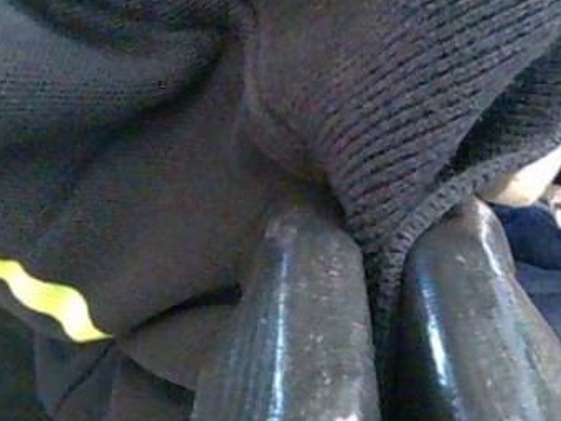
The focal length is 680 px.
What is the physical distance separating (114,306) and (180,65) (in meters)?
0.05

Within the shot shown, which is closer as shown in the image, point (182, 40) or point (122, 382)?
point (182, 40)

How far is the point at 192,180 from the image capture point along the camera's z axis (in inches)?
4.23

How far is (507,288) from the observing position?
6.3 cm

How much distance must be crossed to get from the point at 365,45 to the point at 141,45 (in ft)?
0.12

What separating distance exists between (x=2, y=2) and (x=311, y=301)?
6.5 cm

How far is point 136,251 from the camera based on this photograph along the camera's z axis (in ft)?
0.38

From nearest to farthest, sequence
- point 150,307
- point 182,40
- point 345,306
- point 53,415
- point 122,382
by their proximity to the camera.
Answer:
1. point 345,306
2. point 182,40
3. point 150,307
4. point 122,382
5. point 53,415

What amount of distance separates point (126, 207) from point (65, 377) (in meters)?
0.10

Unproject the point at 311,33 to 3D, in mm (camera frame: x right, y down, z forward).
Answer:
(4, -22, 81)

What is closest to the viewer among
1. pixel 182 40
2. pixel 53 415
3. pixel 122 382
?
pixel 182 40

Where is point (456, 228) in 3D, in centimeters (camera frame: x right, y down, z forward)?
(1.9, 0.2, 7.0)

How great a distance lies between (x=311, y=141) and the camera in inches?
3.17

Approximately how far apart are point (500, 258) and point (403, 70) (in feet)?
0.07

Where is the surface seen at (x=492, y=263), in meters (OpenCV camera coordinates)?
(0.021, 0.005, 0.066)

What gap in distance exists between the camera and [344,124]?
0.246 feet

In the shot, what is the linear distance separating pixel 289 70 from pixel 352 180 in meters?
0.02

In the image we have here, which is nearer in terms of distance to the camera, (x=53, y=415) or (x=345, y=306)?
(x=345, y=306)

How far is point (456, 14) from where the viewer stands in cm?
6.8

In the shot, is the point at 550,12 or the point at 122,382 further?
the point at 122,382

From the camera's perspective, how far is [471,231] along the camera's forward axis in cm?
6.9

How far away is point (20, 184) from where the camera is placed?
0.362 feet

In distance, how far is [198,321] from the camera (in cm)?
12.2
